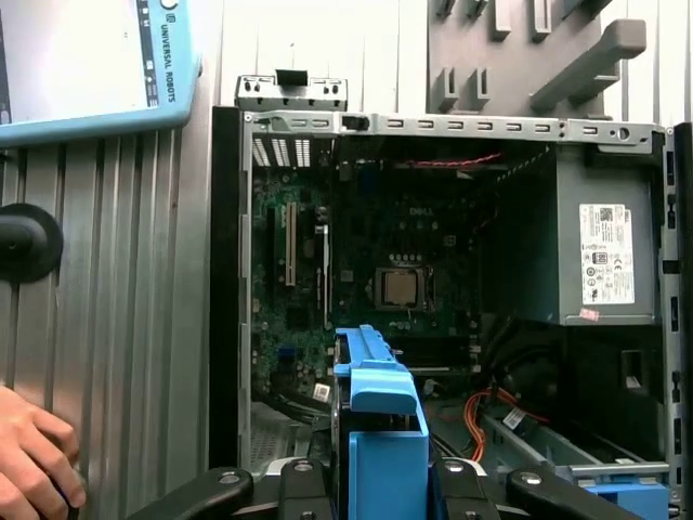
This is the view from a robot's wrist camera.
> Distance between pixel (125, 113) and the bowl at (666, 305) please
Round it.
bowl not visible
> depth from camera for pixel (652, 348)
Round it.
approx. 33 cm
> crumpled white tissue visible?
no
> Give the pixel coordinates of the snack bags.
can't see any snack bags
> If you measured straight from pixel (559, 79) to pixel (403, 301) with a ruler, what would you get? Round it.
approx. 28 cm
